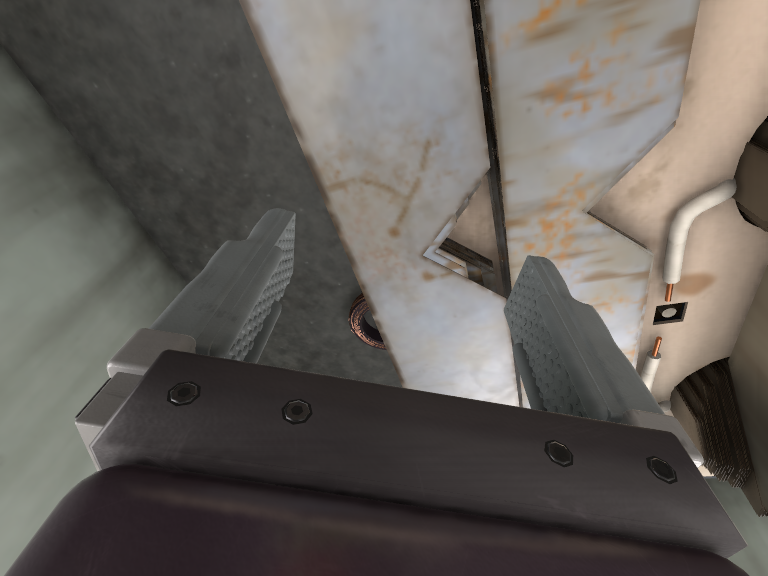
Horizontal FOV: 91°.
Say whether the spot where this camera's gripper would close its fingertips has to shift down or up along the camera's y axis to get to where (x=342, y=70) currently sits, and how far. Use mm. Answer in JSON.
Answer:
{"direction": "up", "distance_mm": 96}

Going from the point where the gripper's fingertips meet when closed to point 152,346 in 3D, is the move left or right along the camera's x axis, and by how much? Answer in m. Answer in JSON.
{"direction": "left", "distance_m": 0.055}

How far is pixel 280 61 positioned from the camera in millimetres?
184

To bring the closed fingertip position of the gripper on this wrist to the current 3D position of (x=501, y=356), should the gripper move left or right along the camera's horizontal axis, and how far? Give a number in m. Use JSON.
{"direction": "right", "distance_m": 0.086}

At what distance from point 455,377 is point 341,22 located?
0.264 m

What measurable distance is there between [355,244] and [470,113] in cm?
10.3

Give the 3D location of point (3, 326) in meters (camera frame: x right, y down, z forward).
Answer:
(-0.766, 0.077, 0.763)

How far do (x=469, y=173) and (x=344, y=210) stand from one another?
77 millimetres

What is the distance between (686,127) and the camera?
216mm

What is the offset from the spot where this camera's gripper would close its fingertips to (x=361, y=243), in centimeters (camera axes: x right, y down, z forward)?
(-2.4, -1.9, 9.4)

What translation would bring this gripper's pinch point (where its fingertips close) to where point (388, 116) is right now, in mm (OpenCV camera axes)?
(-7, -79, 43)

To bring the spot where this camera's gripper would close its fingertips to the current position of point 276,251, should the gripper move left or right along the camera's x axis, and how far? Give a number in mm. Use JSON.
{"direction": "left", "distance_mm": 42}

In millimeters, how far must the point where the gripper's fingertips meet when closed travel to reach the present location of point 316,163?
99

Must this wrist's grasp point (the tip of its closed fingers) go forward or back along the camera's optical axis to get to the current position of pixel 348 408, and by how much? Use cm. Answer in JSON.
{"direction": "back", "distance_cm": 9.1}

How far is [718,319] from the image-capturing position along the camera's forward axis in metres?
0.303

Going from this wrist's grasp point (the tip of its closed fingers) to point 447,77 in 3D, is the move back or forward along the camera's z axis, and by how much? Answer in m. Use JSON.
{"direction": "forward", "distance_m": 0.029}

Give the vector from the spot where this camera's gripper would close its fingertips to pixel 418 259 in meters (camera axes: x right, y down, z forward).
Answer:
(0.014, -0.009, 0.098)

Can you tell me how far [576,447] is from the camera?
0.209ft

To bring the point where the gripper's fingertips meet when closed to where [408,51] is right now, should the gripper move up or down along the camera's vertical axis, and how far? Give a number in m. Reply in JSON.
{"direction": "up", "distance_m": 0.100}

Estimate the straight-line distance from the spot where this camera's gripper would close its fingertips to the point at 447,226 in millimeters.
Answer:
92
